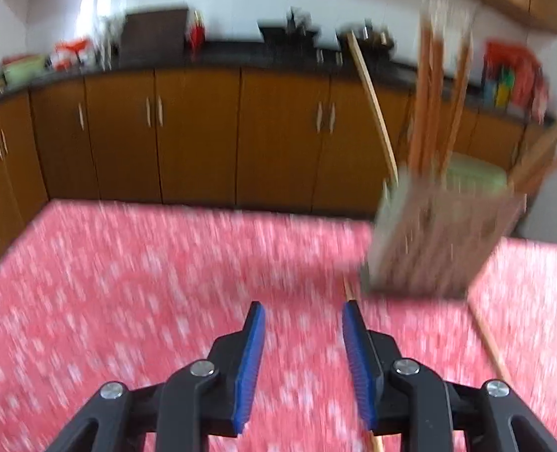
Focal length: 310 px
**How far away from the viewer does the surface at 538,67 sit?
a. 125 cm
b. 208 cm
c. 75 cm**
a. 125 cm

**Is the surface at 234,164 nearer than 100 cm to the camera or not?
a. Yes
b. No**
b. No

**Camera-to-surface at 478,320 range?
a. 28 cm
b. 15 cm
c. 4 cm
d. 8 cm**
a. 28 cm

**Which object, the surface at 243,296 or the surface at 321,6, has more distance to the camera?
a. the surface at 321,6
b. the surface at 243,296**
a. the surface at 321,6

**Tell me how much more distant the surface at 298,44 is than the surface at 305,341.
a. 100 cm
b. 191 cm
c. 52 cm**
a. 100 cm

